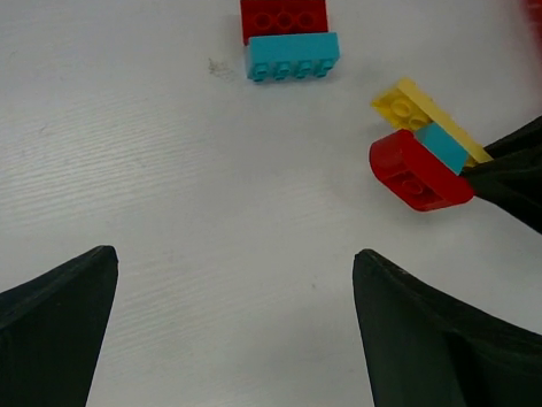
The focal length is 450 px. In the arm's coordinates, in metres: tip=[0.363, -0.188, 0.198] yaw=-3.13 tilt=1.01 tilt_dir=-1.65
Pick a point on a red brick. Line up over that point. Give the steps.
Red brick: at (283, 15)
Going straight down, the gripper lands at: (206, 257)
Gap right in the image ≈ 0.051 m
Gap up in the image ≈ 0.173 m
Image right, in the arm's axes = (cos(yaw), sin(yaw)) = (cos(-3.13), sin(-3.13)) = (-1.000, -0.012)
Image up, in the arm's axes = (-sin(yaw), cos(yaw)) = (0.012, -1.000)
Move = gap right · image right + gap up · image up = 0.051 · (-1.000, -0.012) + 0.173 · (0.012, -1.000) = (-0.049, -0.174) m
Goal = tip + move = (0.363, -0.188) + (-0.049, -0.174) = (0.314, -0.362) m
Length of the move = √((-0.049)² + (-0.174)²) = 0.181 m
Already lined up (within 0.02 m)? 0.181 ≥ 0.02, so no
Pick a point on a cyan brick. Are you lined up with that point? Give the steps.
Cyan brick: at (292, 55)
Going straight down, the gripper lands at: (206, 257)
Gap right in the image ≈ 0.056 m
Gap up in the image ≈ 0.139 m
Image right, in the arm's axes = (cos(yaw), sin(yaw)) = (cos(-3.13), sin(-3.13)) = (-1.000, -0.012)
Image up, in the arm's axes = (-sin(yaw), cos(yaw)) = (0.012, -1.000)
Move = gap right · image right + gap up · image up = 0.056 · (-1.000, -0.012) + 0.139 · (0.012, -1.000) = (-0.054, -0.140) m
Goal = tip + move = (0.363, -0.188) + (-0.054, -0.140) = (0.309, -0.328) m
Length of the move = √((-0.054)² + (-0.140)²) = 0.150 m
Lined up (within 0.02 m)? 0.150 ≥ 0.02, so no
